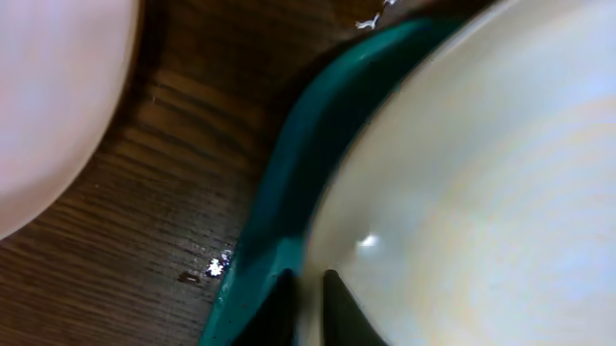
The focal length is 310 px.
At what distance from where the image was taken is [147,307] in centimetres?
12.4

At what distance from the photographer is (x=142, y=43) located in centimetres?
9.9

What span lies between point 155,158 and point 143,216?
2.3 centimetres

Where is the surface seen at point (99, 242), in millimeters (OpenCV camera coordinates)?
(-80, 26, 117)

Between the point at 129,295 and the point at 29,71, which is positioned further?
the point at 129,295

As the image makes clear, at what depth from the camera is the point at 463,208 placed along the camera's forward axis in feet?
0.31

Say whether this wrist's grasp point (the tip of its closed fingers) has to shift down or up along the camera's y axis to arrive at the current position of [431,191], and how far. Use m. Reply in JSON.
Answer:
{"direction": "up", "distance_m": 0.028}

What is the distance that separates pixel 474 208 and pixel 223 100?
88 millimetres

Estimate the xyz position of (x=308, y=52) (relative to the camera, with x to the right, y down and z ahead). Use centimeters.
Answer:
(-0.1, -3.9, 10.1)

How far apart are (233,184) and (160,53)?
4.9 centimetres

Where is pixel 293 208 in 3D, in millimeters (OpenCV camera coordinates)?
(-6, 12, 108)

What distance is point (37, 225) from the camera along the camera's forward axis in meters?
0.12

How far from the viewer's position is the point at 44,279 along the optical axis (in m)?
0.12

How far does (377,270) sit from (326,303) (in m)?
0.03

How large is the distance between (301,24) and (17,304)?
15.3cm

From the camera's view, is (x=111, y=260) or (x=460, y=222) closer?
(x=460, y=222)

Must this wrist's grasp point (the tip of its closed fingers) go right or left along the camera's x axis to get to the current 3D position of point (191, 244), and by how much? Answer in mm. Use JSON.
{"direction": "left", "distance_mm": 44}

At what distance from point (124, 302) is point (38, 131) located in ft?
0.23

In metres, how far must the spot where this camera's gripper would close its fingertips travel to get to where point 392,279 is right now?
0.03

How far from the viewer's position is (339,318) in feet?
0.21

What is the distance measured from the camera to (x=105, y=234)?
0.381 ft

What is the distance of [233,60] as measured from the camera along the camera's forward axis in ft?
0.33

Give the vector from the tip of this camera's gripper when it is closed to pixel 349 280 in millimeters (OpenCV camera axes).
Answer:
(14, 0, 5)

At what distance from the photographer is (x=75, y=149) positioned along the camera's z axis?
0.340 feet
